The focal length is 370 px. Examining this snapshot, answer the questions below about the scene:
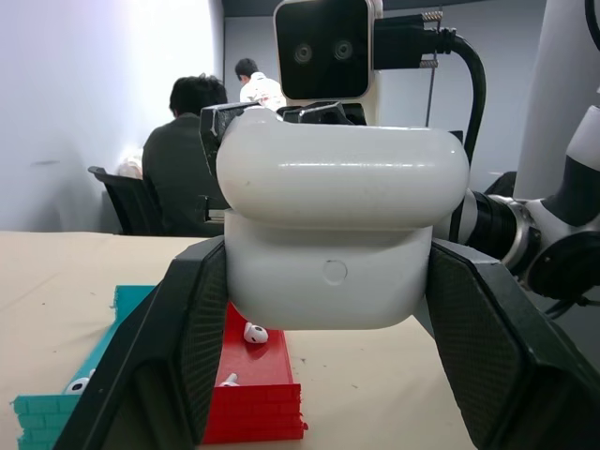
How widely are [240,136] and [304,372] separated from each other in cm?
25.0

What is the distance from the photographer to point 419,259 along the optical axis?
0.09 meters

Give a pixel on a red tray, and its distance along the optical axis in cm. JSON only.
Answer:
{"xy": [257, 376], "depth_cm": 27.8}

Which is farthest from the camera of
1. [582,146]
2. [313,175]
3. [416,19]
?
[582,146]

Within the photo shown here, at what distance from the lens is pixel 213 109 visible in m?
0.10

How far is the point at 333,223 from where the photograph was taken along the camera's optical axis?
8.1 centimetres

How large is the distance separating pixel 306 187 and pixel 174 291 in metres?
0.03

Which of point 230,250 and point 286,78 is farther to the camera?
point 286,78

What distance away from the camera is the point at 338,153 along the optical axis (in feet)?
0.26

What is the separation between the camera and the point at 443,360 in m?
0.08

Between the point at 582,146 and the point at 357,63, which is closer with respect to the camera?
the point at 357,63

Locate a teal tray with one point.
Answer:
[99,356]

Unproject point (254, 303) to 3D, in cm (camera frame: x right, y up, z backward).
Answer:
(-1.0, -1.9, -8.8)

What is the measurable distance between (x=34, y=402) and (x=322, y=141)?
203 mm

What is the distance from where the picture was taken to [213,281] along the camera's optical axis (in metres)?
0.08

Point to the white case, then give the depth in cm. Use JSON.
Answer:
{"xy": [342, 233], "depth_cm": 8.6}

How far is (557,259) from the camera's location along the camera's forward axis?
25.1cm

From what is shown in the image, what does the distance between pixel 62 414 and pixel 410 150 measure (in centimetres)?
21.2

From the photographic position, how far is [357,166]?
0.252ft

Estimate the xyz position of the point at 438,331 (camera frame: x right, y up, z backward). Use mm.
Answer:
(33, -25, -86)
